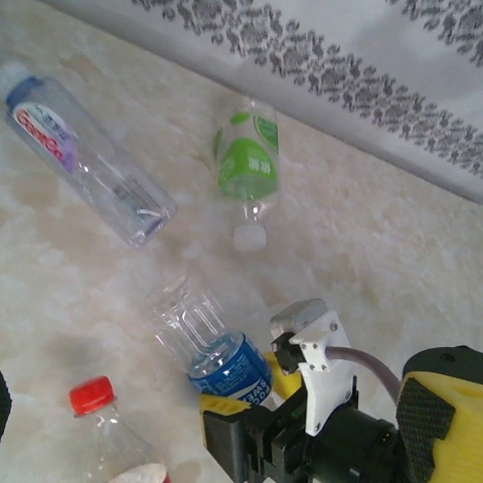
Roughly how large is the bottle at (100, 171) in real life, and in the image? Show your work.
Actual size: about 18.2 cm
Edges: (0, 68), (158, 231)
Size in pixels = sqrt((158 - 0)^2 + (231 - 68)^2) = 227 px
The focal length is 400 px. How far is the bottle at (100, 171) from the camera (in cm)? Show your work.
Distance = focal length * actual size / size in pixels = 400 * 18.2 / 227 = 32.1 cm
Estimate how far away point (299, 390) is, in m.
0.290
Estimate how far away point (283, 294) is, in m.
0.443
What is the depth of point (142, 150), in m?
0.403
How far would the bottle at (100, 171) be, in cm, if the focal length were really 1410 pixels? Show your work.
Distance = focal length * actual size / size in pixels = 1410 * 18.2 / 227 = 113.0 cm
